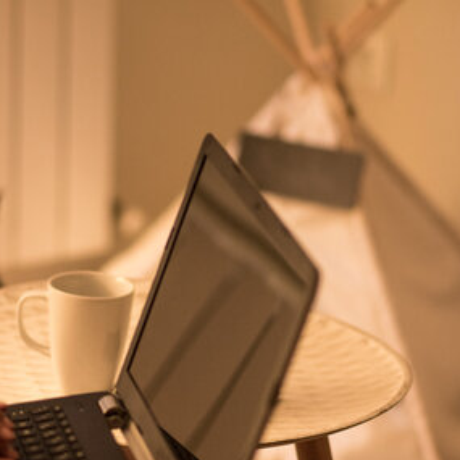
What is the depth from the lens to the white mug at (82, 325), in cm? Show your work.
Edges: (75, 271), (75, 394)
Physical size across the view ≈ 11.4 cm
Size in the image = 394 - 271 = 123 px
Focal length ≈ 1960 px
Distance from the camera = focal length · physical size / size in the image = 1960 · 11.4 / 123 = 181.7 cm
